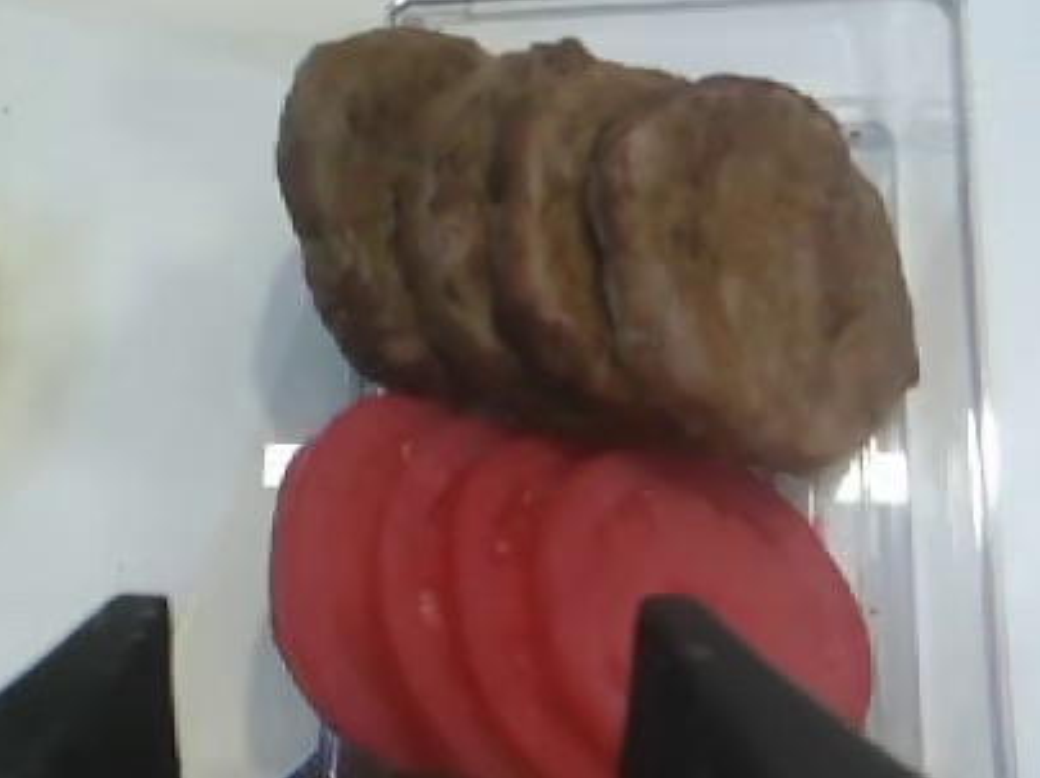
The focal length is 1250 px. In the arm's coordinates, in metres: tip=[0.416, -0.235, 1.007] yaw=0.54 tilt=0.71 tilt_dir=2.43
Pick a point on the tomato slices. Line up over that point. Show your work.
Tomato slices: at (566, 627)
Where the gripper would land: (574, 750)
Gap right in the picture: about 0.000 m
Gap up in the picture: about 0.023 m
Picture right, in the arm's axes = (cos(yaw), sin(yaw)) = (cos(0.54), sin(0.54)) = (0.858, 0.514)
Picture up, in the arm's axes = (-sin(yaw), cos(yaw)) = (-0.514, 0.858)
Move = gap right * picture right + gap up * picture up = 0.000 * (0.858, 0.514) + 0.023 * (-0.514, 0.858) = (-0.012, 0.020) m
Target = tip + move = (0.416, -0.235) + (-0.012, 0.020) = (0.404, -0.215) m
Distance to move = sqrt((-0.012)^2 + 0.020^2) = 0.023 m
Lined up already (within 0.02 m)? 0.023 >= 0.02, so no
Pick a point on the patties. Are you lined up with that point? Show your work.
Patties: at (615, 247)
Where the gripper would land: (574, 750)
Gap right in the picture: about 0.014 m
Gap up in the picture: about 0.099 m
Picture right, in the arm's axes = (cos(yaw), sin(yaw)) = (cos(0.54), sin(0.54)) = (0.858, 0.514)
Picture up, in the arm's axes = (-sin(yaw), cos(yaw)) = (-0.514, 0.858)
Move = gap right * picture right + gap up * picture up = 0.014 * (0.858, 0.514) + 0.099 * (-0.514, 0.858) = (-0.039, 0.092) m
Target = tip + move = (0.416, -0.235) + (-0.039, 0.092) = (0.377, -0.143) m
Distance to move = sqrt((-0.039)^2 + 0.092^2) = 0.100 m
Lined up (within 0.02 m)? 0.100 >= 0.02, so no
